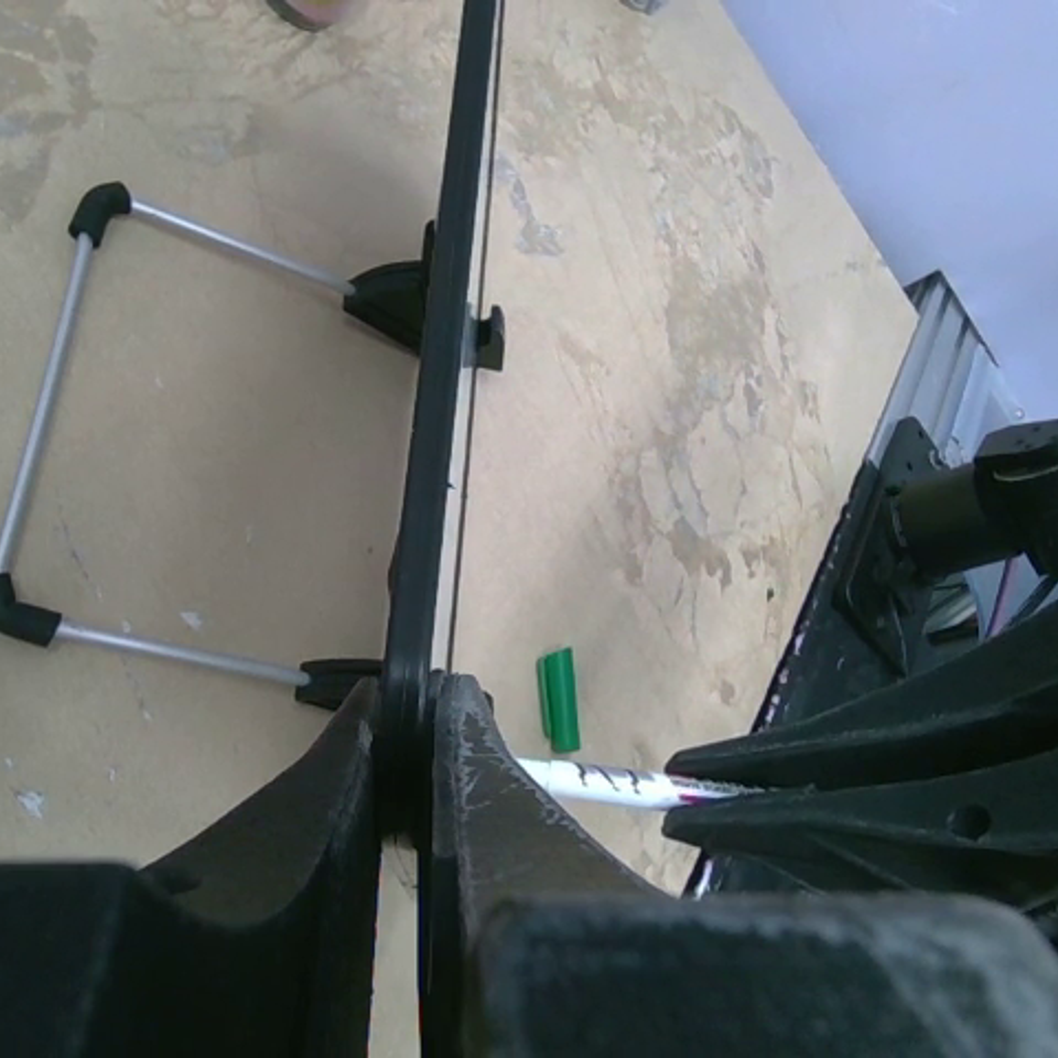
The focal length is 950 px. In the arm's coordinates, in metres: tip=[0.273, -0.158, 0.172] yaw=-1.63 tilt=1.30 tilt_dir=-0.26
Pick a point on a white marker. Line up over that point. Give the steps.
White marker: at (631, 787)
Where the gripper would land: (105, 803)
Error right in the picture ~ 0.120 m
Error up in the picture ~ 0.005 m
Picture right, in the arm's axes = (cos(yaw), sin(yaw)) = (cos(-1.63), sin(-1.63)) = (-0.059, -0.998)
Picture up, in the arm's axes = (-sin(yaw), cos(yaw)) = (0.998, -0.059)
Move = error right * picture right + error up * picture up = 0.120 * (-0.059, -0.998) + 0.005 * (0.998, -0.059) = (-0.002, -0.120) m
Goal = tip + move = (0.273, -0.158) + (-0.002, -0.120) = (0.271, -0.278) m
Distance to move = sqrt((-0.002)**2 + (-0.120)**2) = 0.120 m
Lined up before the move (within 0.02 m)? 0.120 >= 0.02, so no
